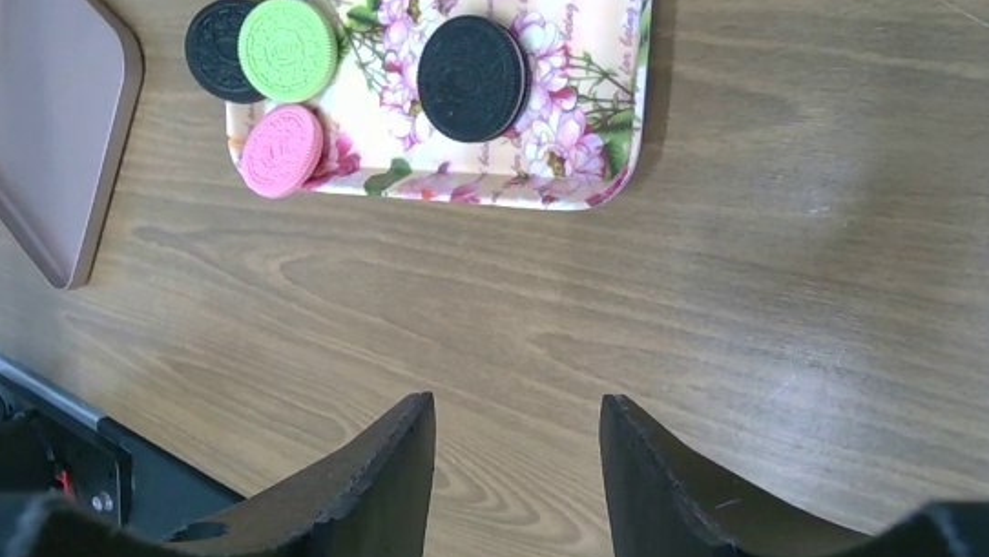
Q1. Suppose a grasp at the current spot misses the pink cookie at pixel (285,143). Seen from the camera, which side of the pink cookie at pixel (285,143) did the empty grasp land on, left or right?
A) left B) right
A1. B) right

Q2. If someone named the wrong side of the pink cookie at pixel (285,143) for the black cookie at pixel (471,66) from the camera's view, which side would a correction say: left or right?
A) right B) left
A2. A) right

